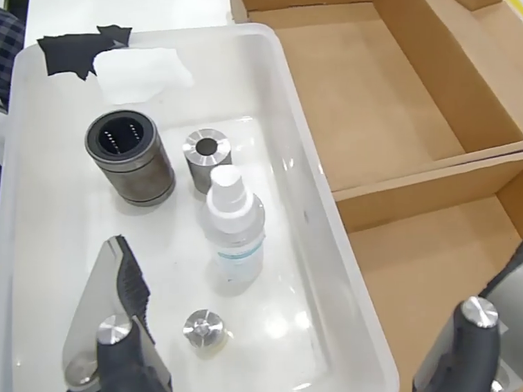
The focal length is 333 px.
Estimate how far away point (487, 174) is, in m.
0.29
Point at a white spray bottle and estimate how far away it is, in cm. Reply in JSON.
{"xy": [233, 230], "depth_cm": 19.2}
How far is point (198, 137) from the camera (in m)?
0.28
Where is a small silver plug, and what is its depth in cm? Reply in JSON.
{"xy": [204, 328], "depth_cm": 21.7}
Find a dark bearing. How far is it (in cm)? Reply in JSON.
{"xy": [131, 157], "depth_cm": 24.2}
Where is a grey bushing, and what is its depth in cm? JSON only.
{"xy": [207, 157], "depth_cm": 27.0}
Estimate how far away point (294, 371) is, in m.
0.26
